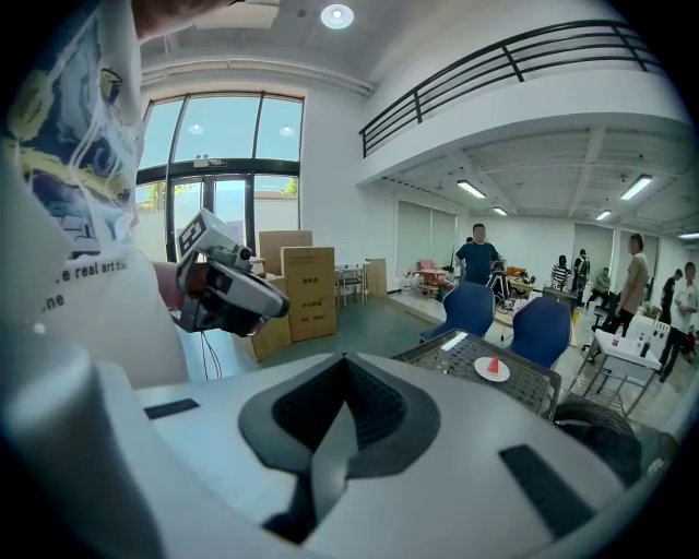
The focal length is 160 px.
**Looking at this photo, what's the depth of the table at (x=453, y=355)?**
648 mm.

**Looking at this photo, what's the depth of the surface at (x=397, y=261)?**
4539 mm.

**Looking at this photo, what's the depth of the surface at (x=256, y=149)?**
2614 mm.

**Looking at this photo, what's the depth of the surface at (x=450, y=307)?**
1303 mm.

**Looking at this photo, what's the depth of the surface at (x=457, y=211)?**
5381 mm.

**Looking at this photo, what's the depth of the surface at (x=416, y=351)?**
694 mm.

